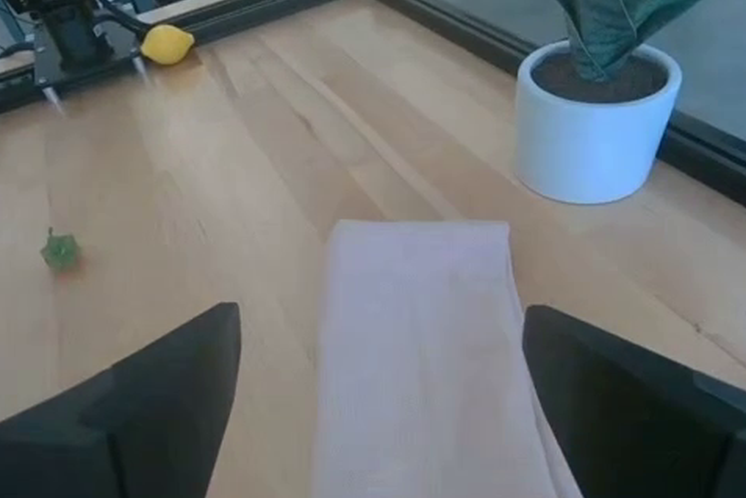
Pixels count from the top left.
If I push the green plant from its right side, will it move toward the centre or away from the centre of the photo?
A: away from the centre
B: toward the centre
B
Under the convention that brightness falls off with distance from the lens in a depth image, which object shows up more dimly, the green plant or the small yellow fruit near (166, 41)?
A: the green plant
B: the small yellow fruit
B
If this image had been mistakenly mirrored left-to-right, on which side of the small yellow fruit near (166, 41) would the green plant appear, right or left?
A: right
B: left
B
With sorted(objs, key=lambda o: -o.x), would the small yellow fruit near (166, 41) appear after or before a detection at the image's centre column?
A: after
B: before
A
